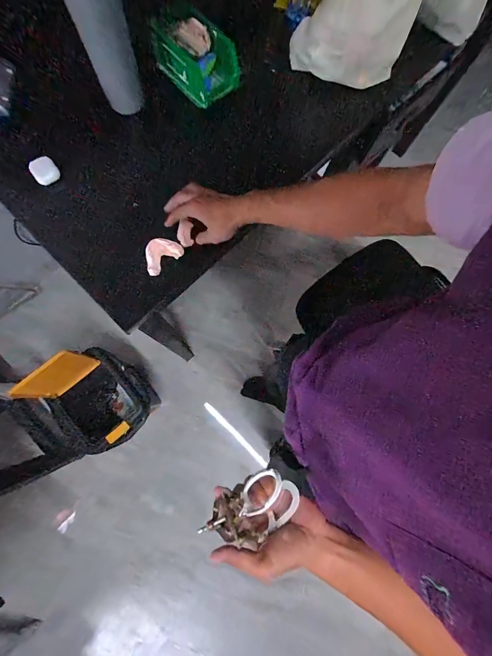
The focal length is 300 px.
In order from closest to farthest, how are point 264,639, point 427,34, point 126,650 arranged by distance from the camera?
point 427,34 < point 126,650 < point 264,639

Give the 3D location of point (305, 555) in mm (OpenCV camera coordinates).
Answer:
(67, 258, 339)

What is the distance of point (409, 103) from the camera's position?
0.862 m

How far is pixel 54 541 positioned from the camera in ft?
3.755

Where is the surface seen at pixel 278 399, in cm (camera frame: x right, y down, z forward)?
(14.0, 30.3, 127.5)

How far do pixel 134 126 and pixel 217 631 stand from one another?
168.1cm

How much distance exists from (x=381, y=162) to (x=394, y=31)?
0.453 meters

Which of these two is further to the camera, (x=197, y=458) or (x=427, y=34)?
(x=197, y=458)

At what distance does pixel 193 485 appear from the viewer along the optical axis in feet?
4.177

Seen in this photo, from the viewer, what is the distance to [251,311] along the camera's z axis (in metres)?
1.378

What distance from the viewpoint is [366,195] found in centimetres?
44.9

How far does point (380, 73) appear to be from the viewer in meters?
0.655

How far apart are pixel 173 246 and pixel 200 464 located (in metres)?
1.040

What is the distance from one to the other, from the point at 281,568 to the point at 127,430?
2.292 feet

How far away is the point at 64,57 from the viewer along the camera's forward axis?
1.865 ft

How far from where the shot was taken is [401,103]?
857 millimetres

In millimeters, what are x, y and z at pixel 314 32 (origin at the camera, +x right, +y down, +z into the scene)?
(128, -554, 562)

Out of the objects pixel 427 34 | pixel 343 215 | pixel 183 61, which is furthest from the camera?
pixel 427 34

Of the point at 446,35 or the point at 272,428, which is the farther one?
the point at 272,428

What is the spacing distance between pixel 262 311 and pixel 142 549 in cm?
108.9

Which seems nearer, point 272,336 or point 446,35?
point 446,35

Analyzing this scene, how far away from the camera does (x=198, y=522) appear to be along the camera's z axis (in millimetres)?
1226

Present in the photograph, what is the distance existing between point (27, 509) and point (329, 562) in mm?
1271
